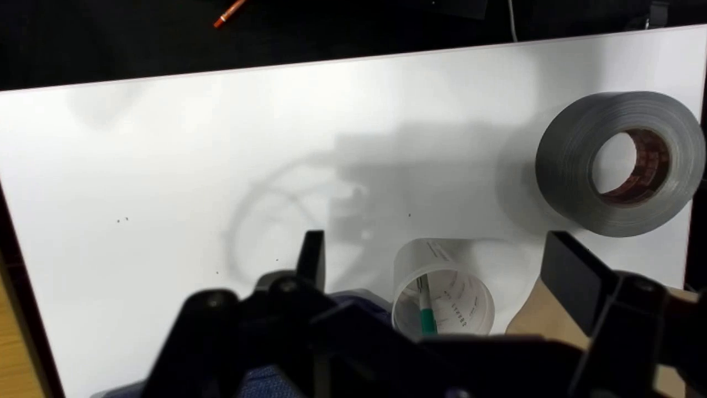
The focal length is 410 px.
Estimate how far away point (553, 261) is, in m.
0.151
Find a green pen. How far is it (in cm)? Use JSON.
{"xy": [425, 305], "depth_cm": 41.5}
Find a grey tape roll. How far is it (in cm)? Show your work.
Pixel: (569, 166)
Edges: (617, 92), (624, 236)
Size in pixels = sqrt((624 - 617)^2 + (236 - 92)^2) = 144 px
Real size ≈ 14.1 cm
Distance = focal length * real size / size in pixels = 410 * 14.1 / 144 = 40.1 cm
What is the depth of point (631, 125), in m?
0.378
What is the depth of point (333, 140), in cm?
43.2
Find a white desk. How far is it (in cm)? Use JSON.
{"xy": [144, 171], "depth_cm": 43.5}
